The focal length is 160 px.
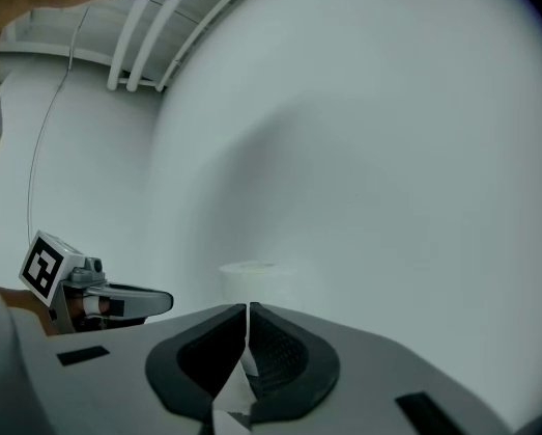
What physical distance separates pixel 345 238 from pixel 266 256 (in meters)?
0.112

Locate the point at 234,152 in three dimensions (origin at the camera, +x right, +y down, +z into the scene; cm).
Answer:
(-7.1, -13.3, 29.9)

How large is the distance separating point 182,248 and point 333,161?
1.388ft

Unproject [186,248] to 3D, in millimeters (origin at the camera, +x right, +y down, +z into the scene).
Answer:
(-234, 86, 388)

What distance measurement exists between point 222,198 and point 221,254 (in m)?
0.113

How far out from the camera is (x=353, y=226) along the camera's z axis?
0.165 meters

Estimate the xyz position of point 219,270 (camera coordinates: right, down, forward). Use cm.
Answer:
(-10.0, 10.4, 28.5)

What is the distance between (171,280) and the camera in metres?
0.439

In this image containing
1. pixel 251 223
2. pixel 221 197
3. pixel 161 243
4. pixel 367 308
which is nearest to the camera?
pixel 367 308

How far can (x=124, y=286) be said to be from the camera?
0.530 ft

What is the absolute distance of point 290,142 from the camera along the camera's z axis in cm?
22.3

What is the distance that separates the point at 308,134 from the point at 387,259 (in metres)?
0.181

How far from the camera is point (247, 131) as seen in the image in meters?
0.284

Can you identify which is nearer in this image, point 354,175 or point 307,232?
point 354,175

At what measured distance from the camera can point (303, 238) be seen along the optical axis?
199 mm

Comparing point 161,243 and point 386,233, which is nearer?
point 386,233

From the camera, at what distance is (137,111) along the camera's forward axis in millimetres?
906

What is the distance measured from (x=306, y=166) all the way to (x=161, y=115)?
136.4cm

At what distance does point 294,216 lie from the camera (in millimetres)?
209

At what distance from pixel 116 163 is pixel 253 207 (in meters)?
1.225

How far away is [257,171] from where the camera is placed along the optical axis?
0.840 feet

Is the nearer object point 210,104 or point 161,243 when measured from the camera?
point 210,104

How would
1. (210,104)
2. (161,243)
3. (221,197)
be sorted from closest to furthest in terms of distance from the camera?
(221,197) < (210,104) < (161,243)
